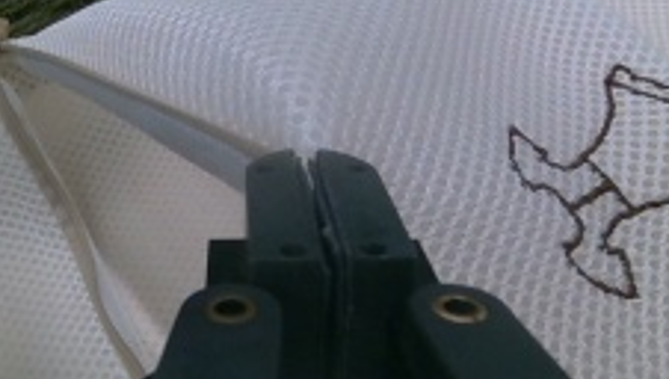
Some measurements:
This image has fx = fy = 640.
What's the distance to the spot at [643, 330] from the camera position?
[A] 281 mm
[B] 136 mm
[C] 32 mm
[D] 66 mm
[B]
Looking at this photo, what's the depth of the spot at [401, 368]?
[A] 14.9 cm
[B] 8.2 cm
[B]
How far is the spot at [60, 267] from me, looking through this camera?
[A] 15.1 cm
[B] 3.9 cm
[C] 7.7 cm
[A]
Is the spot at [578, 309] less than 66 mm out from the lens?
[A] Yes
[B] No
[B]
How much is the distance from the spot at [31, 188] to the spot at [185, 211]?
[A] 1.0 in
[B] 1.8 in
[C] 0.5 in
[B]
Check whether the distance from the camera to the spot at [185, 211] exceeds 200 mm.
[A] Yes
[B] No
[B]
